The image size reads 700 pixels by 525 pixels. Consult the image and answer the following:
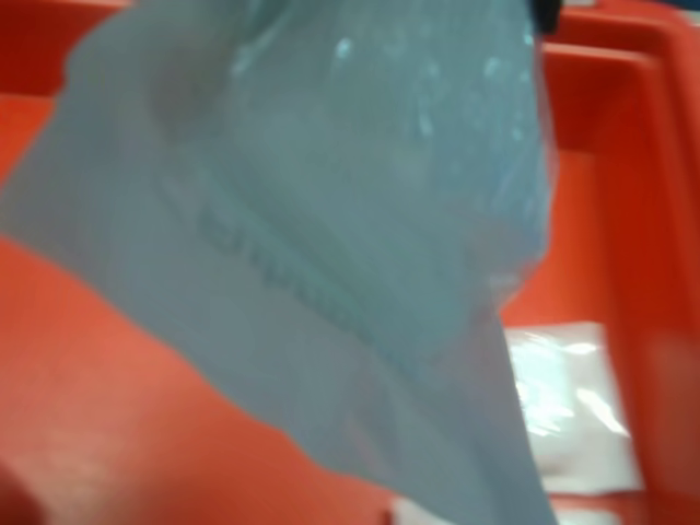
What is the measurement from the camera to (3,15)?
29.8 centimetres

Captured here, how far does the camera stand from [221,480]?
0.817ft

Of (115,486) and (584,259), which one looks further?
(584,259)

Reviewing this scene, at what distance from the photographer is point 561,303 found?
304mm

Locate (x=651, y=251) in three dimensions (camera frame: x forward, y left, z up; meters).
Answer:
(0.280, -0.125, 0.002)

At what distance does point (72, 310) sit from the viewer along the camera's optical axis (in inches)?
10.94

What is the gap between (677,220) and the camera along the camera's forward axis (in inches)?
10.39

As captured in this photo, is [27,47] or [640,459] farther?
[27,47]

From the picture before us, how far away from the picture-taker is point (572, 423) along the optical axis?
9.88 inches

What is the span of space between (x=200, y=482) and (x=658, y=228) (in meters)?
0.21

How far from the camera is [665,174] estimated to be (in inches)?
10.88

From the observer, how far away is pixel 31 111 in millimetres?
332

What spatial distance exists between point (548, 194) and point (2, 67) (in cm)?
27.4

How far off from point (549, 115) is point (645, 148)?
0.06 meters

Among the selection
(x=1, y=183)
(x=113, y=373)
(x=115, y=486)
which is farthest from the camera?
(x=1, y=183)

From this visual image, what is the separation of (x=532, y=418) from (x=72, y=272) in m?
0.19

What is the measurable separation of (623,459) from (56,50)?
0.30 meters

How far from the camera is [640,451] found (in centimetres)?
26.5

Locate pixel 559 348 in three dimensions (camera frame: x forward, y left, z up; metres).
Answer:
(0.262, -0.082, -0.036)

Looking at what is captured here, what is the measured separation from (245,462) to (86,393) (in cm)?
6.7

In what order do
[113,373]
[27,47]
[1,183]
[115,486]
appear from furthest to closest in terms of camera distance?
[27,47] > [1,183] > [113,373] > [115,486]

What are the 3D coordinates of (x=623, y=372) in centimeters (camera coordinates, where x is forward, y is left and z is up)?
(28.4, -11.5, -4.9)

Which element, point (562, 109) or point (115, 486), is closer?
point (115, 486)
